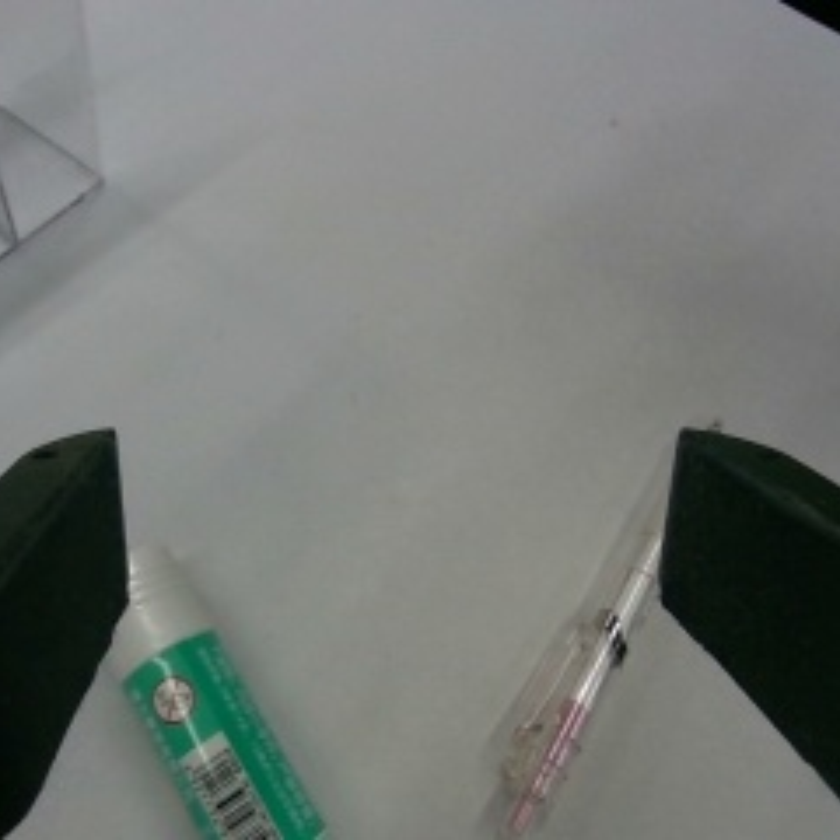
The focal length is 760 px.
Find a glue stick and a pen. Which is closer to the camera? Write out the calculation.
Glue stick: pixel (211, 736), depth ≈ 16.4 cm
Pen: pixel (579, 687), depth ≈ 20.7 cm
Comparison: 16.4 < 20.7
Closer: glue stick
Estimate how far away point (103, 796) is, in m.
0.177
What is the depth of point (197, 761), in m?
0.162
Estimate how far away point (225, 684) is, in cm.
17.1
